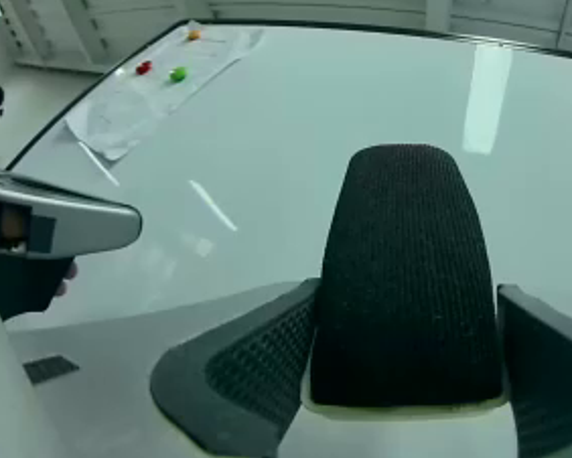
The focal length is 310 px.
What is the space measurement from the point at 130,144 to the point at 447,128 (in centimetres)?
35.4

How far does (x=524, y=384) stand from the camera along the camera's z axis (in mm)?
75

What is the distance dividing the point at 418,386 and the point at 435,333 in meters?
0.02

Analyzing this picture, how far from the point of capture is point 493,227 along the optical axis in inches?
7.67

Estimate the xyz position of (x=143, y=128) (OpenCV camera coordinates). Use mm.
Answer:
(-180, -110, 380)

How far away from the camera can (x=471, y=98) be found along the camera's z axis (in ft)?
0.85

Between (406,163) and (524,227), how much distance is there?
14.6 centimetres

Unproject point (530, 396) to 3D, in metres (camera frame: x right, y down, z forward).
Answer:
(0.064, 0.056, 0.072)

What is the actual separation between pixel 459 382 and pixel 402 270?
40 millimetres

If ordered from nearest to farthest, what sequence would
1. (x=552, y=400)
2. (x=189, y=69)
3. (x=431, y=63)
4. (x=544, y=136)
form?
1. (x=552, y=400)
2. (x=544, y=136)
3. (x=431, y=63)
4. (x=189, y=69)

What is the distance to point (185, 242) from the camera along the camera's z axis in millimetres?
275

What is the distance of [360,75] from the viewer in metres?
0.33

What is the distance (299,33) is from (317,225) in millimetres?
343

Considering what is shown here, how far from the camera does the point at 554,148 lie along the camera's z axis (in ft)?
0.66

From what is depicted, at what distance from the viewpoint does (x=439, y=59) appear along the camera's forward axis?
1.002 ft

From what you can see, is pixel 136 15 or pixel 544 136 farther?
pixel 136 15

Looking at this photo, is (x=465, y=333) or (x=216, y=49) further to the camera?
(x=216, y=49)

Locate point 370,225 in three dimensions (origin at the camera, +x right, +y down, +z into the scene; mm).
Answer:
(29, 0, 110)

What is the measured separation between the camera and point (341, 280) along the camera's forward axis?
0.11 metres

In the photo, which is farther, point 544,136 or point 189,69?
point 189,69

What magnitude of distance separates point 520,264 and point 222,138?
29.9 centimetres

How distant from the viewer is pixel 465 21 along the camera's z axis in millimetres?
1107

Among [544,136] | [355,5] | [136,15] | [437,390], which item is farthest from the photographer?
[136,15]
